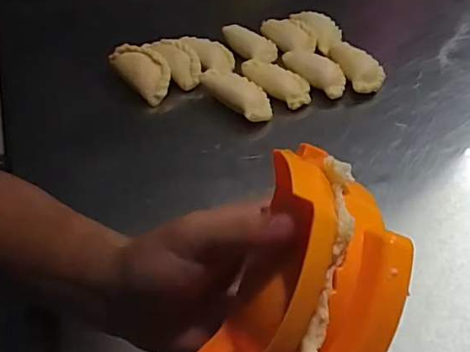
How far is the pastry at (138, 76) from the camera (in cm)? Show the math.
Endpoints: (116, 47), (166, 96)
True span ≈ 7.5 cm
Span in the image = √((166 - 116)² + (96 - 47)²) = 70 px
Focal length ≈ 510 px
Depth = focal length · true span / span in the image = 510 · 7.5 / 70 = 54.6 cm
